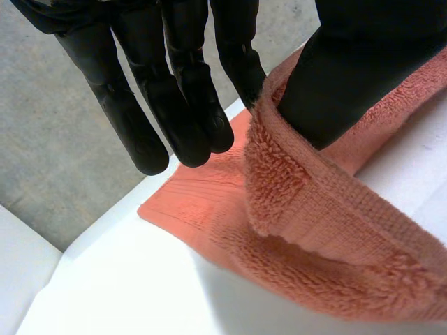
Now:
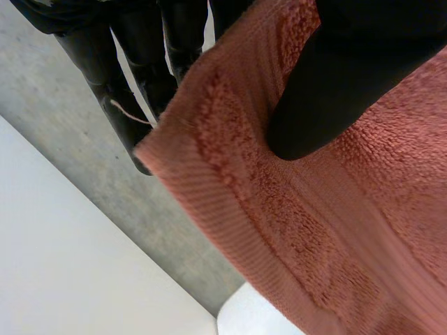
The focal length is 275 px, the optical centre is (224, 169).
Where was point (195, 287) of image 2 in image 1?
[37, 220]
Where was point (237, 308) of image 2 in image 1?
[84, 241]
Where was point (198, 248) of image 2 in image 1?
[39, 168]
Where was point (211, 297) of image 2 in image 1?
[61, 233]
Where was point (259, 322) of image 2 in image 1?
[95, 249]
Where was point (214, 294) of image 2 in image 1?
[66, 229]
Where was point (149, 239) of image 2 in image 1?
out of view
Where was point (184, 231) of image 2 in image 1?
[18, 144]
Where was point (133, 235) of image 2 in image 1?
out of view
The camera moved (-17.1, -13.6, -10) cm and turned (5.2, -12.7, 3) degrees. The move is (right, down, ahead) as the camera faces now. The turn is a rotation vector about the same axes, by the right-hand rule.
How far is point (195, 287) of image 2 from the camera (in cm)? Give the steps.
Same point in image 1: (37, 220)
Lens distortion: small
Without the rotation = (37, 220) rotated by (-5.2, 12.7, -3) degrees = (116, 247)
Disparity in x = 116 - 195 = -79 px
Pixels from centre = 116 - 224 = -108 px
Depth = (focal length · move right - pixels from centre · move ahead) / disparity = (275 · (-17.1) - (-108) · (-10)) / (-79) = (-4702.5 - 1080) / (-79) = -5782.5 / (-79) = 73.2 cm
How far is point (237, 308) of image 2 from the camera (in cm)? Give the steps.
Same point in image 1: (84, 241)
Lens distortion: small
Without the rotation = (84, 241) rotated by (-5.2, 12.7, -3) degrees = (156, 267)
Disparity in x = 156 - 237 = -81 px
Pixels from centre = 156 - 224 = -68 px
Depth = (focal length · move right - pixels from centre · move ahead) / disparity = (275 · (-17.1) - (-68) · (-10)) / (-81) = (-4702.5 - 680) / (-81) = -5382.5 / (-81) = 66.5 cm
